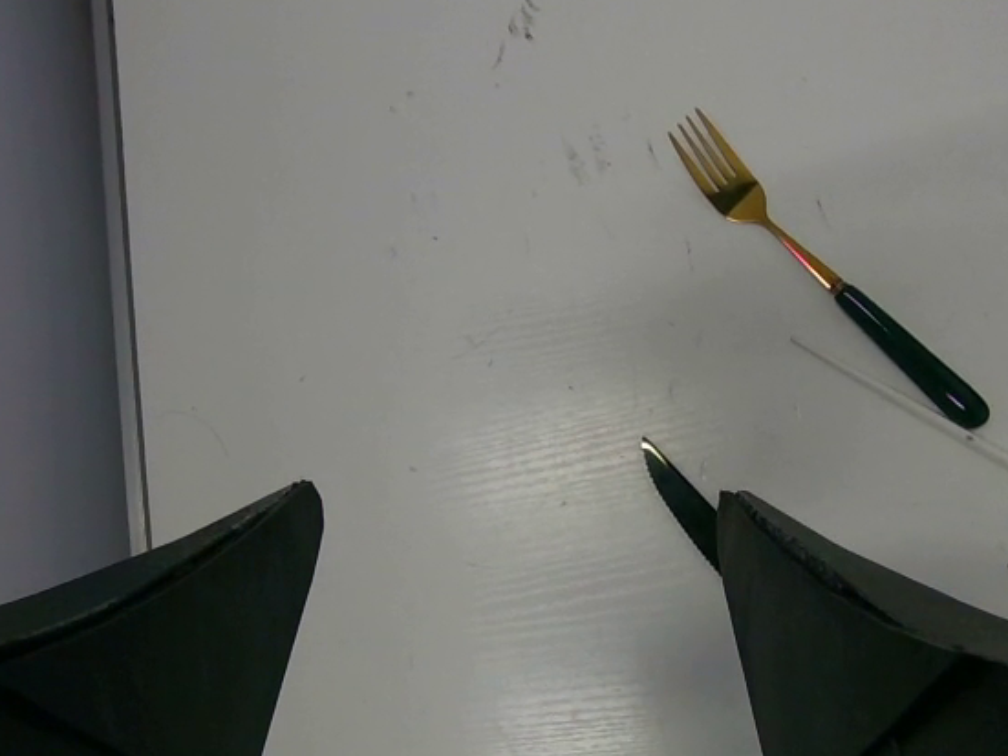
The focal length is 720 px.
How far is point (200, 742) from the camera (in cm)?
10.0
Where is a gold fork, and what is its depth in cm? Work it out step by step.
Pixel: (716, 165)
Edges: (678, 129), (970, 427)
Span in pixels = sqrt((970 - 678)**2 + (427 - 129)**2) = 417 px
Physical span ~ 19.3 cm
Distance from the camera = focal length * physical span / span in pixels = 720 * 19.3 / 417 = 33.3 cm
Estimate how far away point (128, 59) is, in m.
0.43
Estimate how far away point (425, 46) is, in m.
0.39
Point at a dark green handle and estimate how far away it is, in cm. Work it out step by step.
Pixel: (939, 383)
Edges: (842, 286), (981, 424)
Span in pixels = sqrt((981 - 842)**2 + (424 - 286)**2) = 196 px
Physical span ~ 8.4 cm
Distance from the camera = focal length * physical span / span in pixels = 720 * 8.4 / 196 = 30.9 cm
